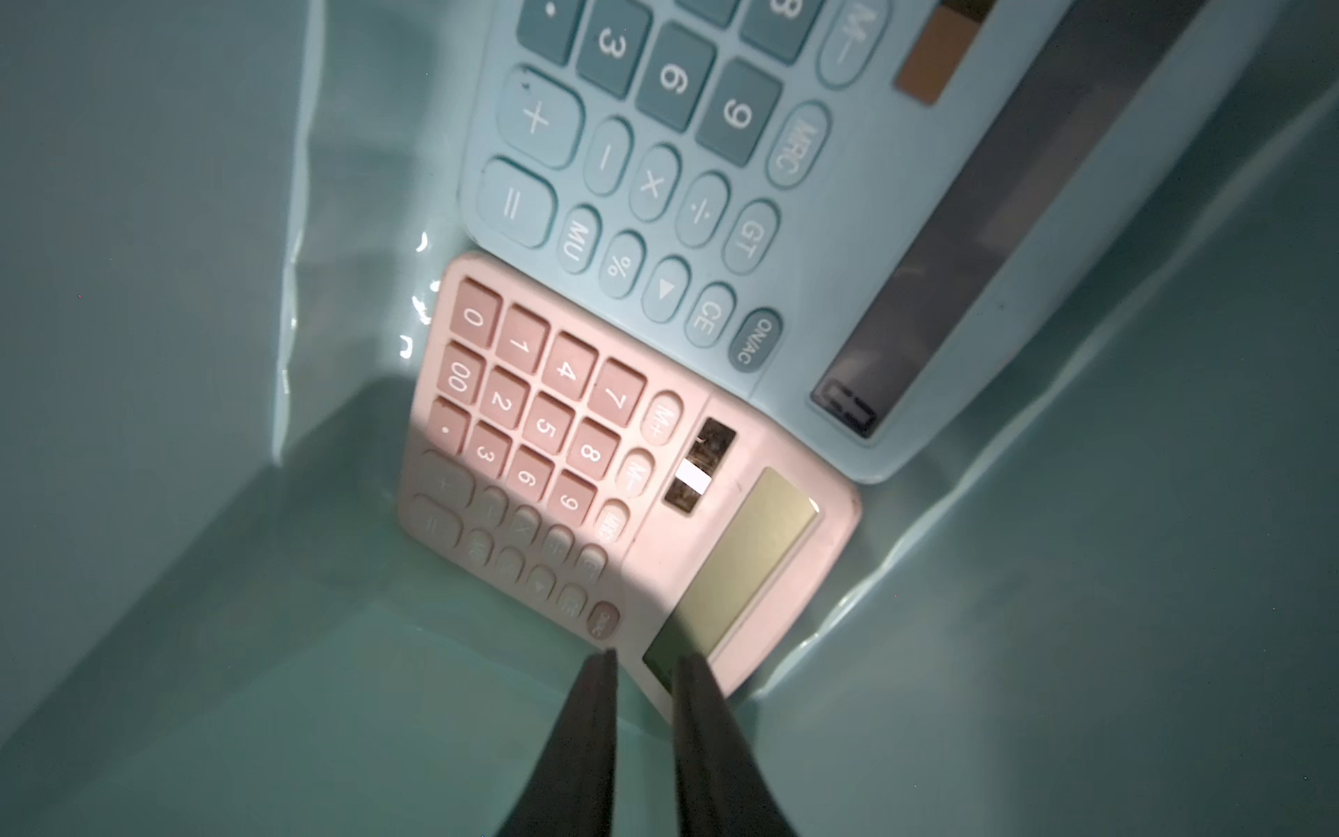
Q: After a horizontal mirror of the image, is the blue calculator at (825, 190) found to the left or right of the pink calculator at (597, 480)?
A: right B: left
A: B
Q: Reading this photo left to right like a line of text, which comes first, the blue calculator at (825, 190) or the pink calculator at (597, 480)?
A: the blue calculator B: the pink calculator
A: B
